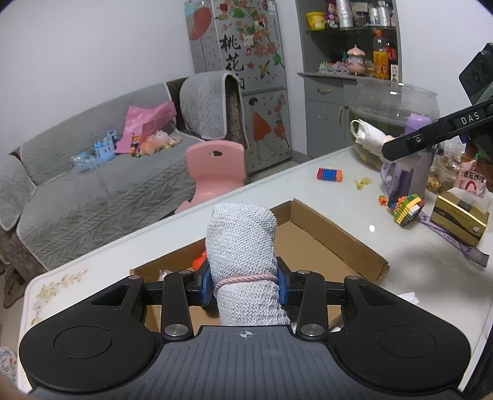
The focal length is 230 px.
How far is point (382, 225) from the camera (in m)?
0.398
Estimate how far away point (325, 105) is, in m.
1.233
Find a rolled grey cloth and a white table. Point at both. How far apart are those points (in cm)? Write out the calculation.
Rolled grey cloth: pixel (243, 255), depth: about 10.9 cm
White table: pixel (308, 185), depth: about 55.5 cm
Gap in the image plane: about 17.6 cm
Depth gap = 55.5 - 10.9 = 44.6 cm
Straight-line distance = sqrt(gap in the image plane^2 + depth gap^2) = sqrt(17.6^2 + 44.6^2) = 47.9 cm
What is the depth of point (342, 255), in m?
0.342
